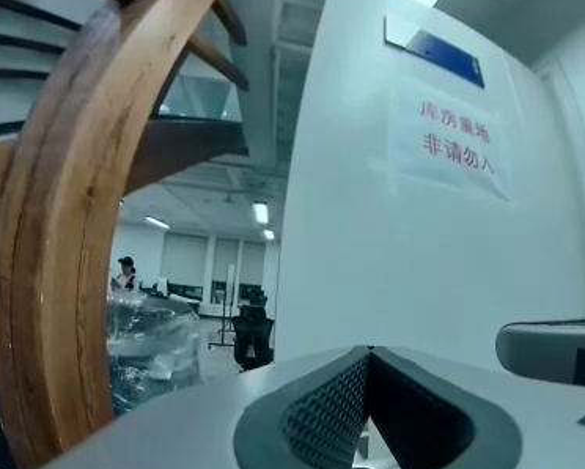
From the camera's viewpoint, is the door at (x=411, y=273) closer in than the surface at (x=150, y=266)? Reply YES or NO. YES
